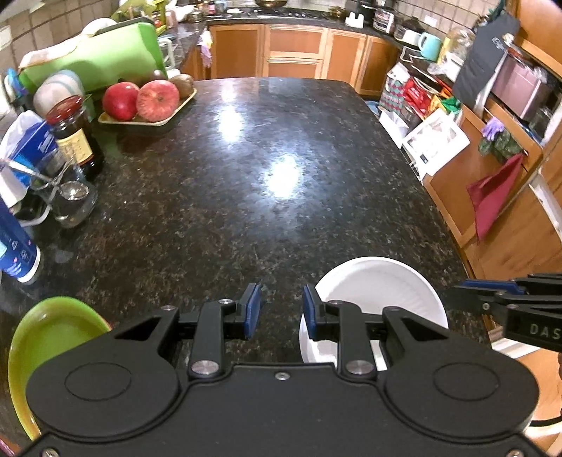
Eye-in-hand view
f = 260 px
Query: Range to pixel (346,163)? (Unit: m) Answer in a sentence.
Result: Pixel (346,163) has a depth from the camera of 0.396 meters.
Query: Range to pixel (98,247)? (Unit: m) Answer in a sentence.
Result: Pixel (98,247) has a depth from the camera of 0.273 meters.
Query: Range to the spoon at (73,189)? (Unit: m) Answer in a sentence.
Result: The spoon at (73,189) has a depth from the camera of 0.278 meters.
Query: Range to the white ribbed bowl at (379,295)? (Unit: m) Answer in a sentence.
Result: The white ribbed bowl at (379,295) has a depth from the camera of 0.231 meters.
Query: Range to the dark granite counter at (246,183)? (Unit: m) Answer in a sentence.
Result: The dark granite counter at (246,183) has a depth from the camera of 0.352 meters.
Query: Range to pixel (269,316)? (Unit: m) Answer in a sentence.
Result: Pixel (269,316) has a depth from the camera of 0.251 meters.
